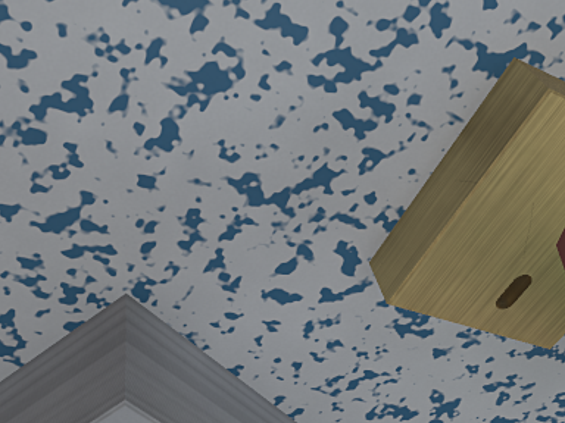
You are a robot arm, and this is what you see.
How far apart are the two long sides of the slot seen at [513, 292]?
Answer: Approx. 5 millimetres
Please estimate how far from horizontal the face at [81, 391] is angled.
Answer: Approx. 90°
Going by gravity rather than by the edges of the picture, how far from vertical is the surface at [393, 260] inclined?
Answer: Approx. 0°
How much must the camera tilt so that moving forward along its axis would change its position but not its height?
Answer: Approx. 52°
